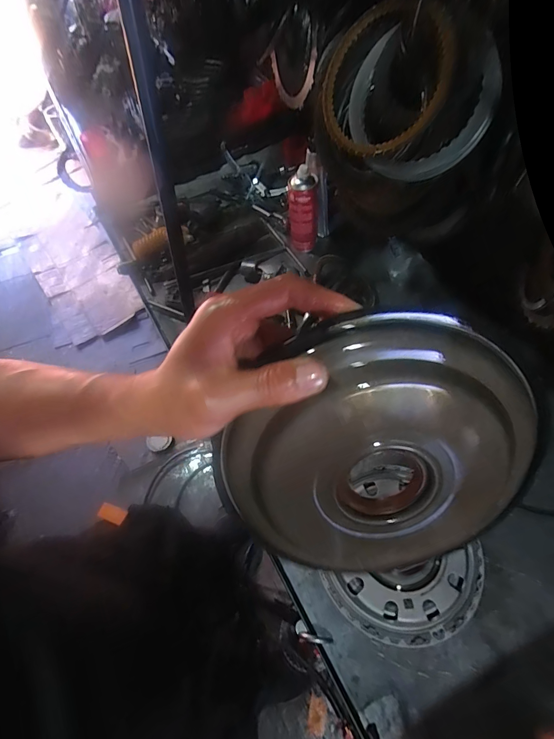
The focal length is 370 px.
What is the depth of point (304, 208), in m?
0.792
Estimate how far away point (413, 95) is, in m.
0.461
